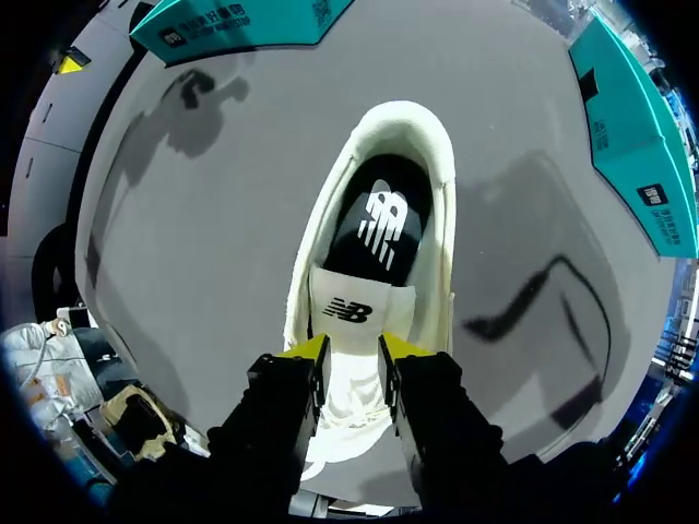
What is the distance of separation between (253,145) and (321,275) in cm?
18.0

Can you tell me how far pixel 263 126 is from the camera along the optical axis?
211mm

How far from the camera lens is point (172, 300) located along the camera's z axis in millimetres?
227

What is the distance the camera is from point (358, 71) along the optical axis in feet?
0.654

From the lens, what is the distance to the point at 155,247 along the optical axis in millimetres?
230

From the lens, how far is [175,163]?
0.226m

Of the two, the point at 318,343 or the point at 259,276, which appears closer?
the point at 318,343

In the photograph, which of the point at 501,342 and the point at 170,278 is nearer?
the point at 501,342

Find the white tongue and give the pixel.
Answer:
(352, 316)

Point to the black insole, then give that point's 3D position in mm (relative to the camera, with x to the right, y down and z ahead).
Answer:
[378, 225], at (17, -18, 159)

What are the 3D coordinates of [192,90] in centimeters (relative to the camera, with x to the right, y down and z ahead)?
(-24.9, -24.9, 22.4)

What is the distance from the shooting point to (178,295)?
8.88 inches

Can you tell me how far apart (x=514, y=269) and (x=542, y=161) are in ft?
0.424

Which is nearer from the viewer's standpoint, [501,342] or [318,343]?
[318,343]

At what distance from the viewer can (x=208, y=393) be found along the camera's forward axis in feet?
0.734

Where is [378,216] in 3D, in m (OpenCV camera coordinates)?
(0.017, -0.024, 0.159)

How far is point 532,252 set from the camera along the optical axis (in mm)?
184

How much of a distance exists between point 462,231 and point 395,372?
0.157 metres

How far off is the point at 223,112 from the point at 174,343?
12.26 inches
